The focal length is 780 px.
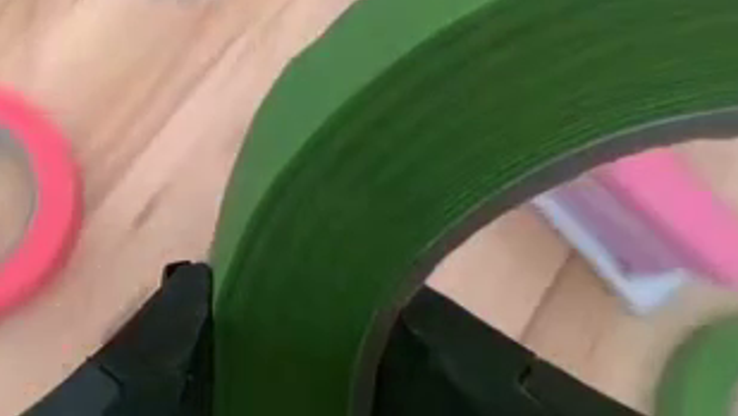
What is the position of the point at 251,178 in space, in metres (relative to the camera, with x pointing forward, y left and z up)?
(0.086, 0.013, 0.003)

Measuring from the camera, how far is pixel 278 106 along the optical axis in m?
0.091

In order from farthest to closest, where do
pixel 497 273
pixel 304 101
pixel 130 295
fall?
pixel 497 273 > pixel 130 295 > pixel 304 101

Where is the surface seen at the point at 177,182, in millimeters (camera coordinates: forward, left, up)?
(391, 99, 13)

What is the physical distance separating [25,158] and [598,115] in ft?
1.176

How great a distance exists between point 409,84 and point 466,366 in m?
0.028

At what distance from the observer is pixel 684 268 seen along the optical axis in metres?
0.354

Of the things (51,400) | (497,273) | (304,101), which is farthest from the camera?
(497,273)

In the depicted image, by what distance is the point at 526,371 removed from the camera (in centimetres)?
7.8

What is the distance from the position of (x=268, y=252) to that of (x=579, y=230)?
1.125 ft

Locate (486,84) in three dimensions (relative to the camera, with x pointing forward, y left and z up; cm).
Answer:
(7.8, -1.1, 1.2)

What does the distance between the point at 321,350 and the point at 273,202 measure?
0.019 meters

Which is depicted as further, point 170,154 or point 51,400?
point 170,154

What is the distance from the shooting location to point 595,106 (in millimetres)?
80

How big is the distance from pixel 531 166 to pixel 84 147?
0.347m

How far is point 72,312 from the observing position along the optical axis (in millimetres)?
365

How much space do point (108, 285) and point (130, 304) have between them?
1.5 cm

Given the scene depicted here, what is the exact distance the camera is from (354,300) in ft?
0.287

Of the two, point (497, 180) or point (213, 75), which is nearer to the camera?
point (497, 180)

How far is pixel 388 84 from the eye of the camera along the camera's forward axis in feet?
0.252

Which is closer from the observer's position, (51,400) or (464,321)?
(51,400)

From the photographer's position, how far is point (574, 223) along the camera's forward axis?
1.337 feet

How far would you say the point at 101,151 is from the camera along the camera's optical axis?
387mm
